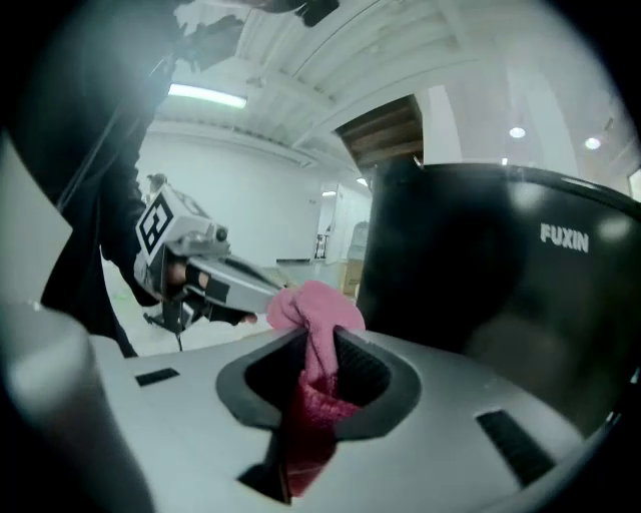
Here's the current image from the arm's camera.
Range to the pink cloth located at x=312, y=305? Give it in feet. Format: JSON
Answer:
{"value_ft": 0.3}
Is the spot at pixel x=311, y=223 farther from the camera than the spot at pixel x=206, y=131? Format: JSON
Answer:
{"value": true}
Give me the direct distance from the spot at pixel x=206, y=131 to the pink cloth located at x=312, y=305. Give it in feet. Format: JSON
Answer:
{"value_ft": 10.7}
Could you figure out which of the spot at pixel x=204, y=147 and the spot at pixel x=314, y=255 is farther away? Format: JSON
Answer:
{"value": "spot at pixel x=314, y=255"}
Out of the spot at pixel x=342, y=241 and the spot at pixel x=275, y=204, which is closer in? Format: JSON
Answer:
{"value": "spot at pixel x=275, y=204"}
